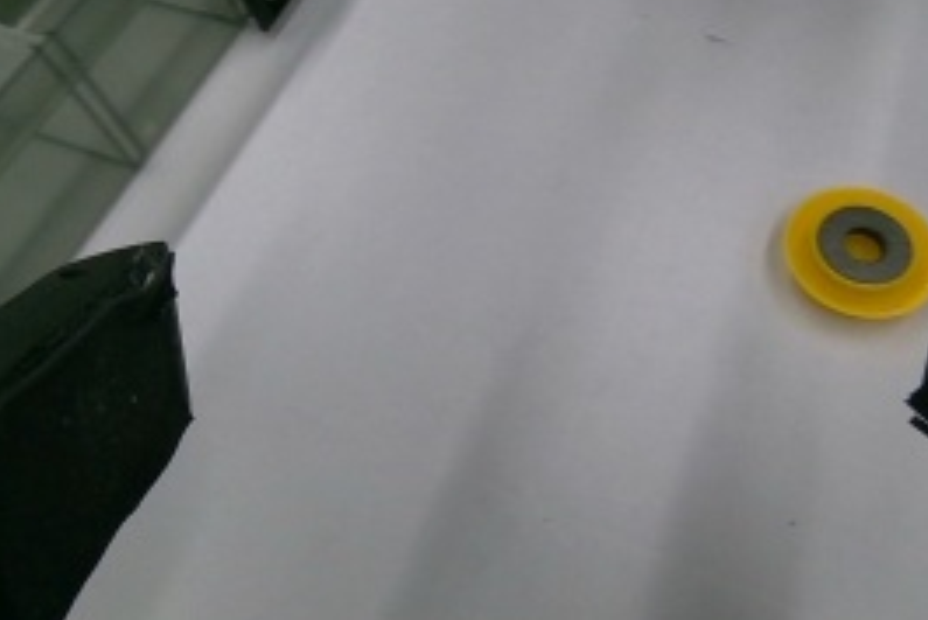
The small round yellow plastic disc has a width of 28 mm.
